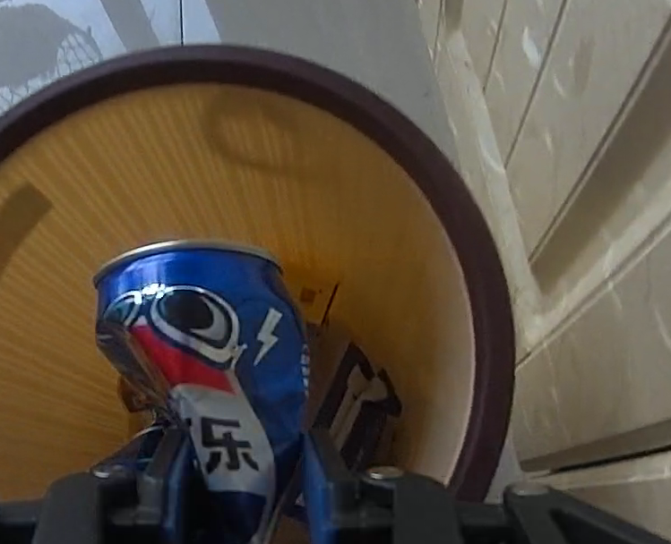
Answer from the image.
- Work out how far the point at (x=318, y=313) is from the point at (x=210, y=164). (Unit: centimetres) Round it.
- Approx. 12 centimetres.
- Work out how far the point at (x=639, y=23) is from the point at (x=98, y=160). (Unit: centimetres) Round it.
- Approx. 24 centimetres.
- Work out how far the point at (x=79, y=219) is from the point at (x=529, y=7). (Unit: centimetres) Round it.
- Approx. 24 centimetres.
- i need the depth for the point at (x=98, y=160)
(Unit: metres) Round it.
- Approx. 0.29 metres.
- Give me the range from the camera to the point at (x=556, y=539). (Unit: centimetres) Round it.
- Approx. 8 centimetres.
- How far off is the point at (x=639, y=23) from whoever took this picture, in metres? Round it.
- Approx. 0.17 metres.
